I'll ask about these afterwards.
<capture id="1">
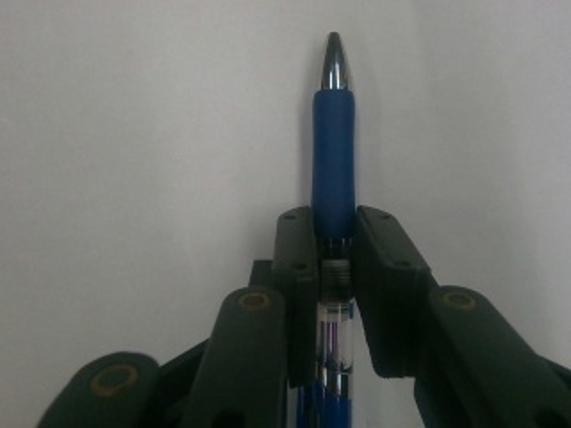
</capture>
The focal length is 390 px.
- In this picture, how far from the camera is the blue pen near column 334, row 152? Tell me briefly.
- Around 85 mm.
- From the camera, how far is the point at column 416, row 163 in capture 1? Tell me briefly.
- 111 mm, roughly.
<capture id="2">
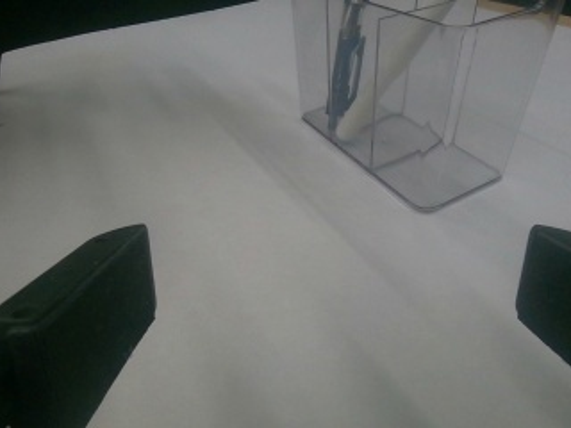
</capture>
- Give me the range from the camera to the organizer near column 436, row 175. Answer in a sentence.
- It's about 176 mm away.
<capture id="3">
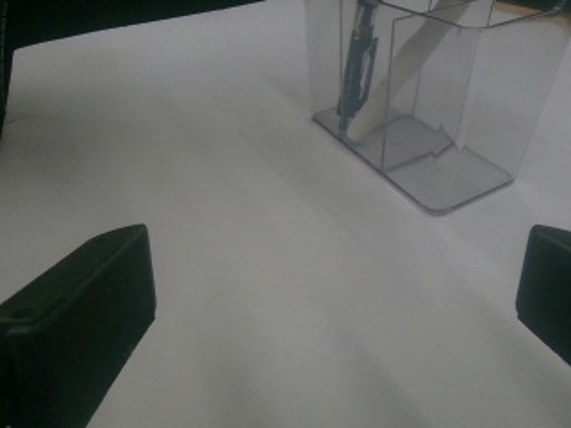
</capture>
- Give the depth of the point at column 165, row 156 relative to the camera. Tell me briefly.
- 249 mm from the camera.
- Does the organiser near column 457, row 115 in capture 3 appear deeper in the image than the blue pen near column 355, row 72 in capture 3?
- no
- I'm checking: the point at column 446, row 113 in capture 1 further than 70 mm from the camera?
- yes
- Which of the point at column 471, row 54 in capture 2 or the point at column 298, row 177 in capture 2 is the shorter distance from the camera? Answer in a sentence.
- Pretty sure it's the point at column 471, row 54 in capture 2.
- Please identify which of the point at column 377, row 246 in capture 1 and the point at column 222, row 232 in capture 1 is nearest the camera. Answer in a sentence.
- The point at column 377, row 246 in capture 1 is nearer the lens.
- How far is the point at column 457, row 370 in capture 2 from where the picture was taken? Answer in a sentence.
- It's 128 mm away.
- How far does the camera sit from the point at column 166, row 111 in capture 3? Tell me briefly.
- About 298 mm.
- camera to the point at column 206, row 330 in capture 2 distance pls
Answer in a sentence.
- I'd estimate 150 mm.
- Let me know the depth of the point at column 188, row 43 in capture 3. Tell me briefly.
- Approximately 420 mm.
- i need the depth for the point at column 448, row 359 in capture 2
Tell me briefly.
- Roughly 131 mm from the viewpoint.
